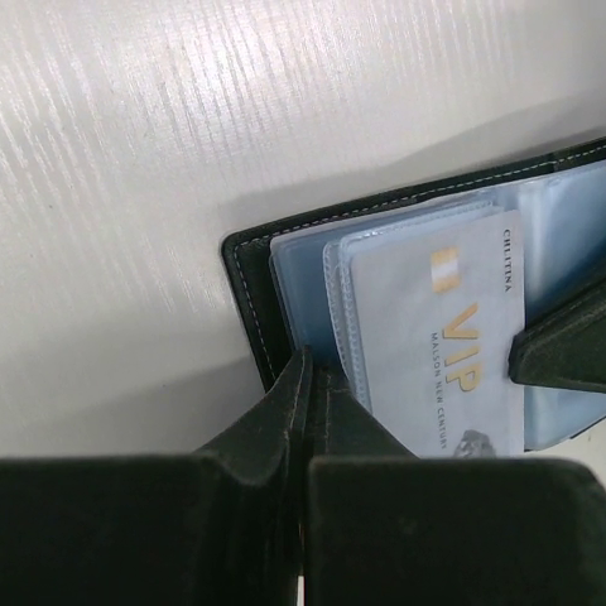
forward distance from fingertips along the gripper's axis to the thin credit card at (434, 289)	0.8 centimetres.
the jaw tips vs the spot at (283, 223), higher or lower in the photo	Lower.
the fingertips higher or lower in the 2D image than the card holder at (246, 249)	Lower.
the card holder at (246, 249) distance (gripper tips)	4.3 centimetres.
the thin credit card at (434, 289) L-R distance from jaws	Right: 3.1 centimetres.
